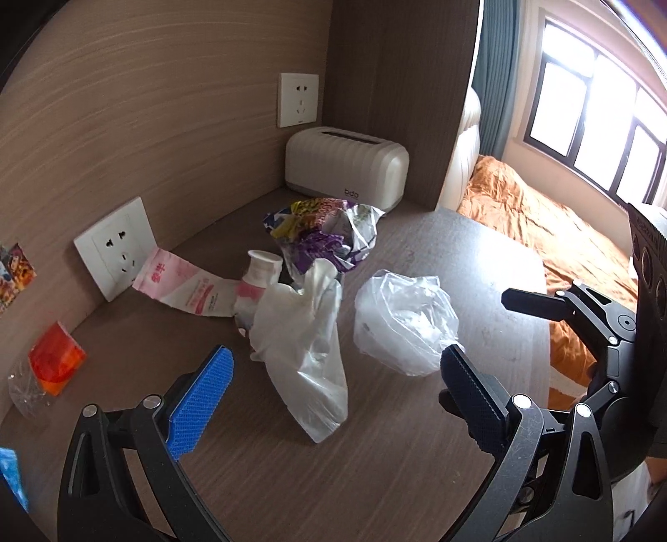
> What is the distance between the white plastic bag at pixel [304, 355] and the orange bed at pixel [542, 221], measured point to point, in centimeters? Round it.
It's about 157 cm.
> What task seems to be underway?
Clearing litter off a desk
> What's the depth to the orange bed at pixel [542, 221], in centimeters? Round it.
Approximately 108 cm.
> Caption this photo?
Robot grippers over a littered bedroom desk
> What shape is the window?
The window is roughly rectangular, divided into panes by dark frames.
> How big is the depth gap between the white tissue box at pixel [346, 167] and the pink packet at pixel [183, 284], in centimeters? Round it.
9 cm behind.
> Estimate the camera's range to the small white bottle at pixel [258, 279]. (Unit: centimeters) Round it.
About 20 cm.
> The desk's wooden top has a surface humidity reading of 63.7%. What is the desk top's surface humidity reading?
63.7%
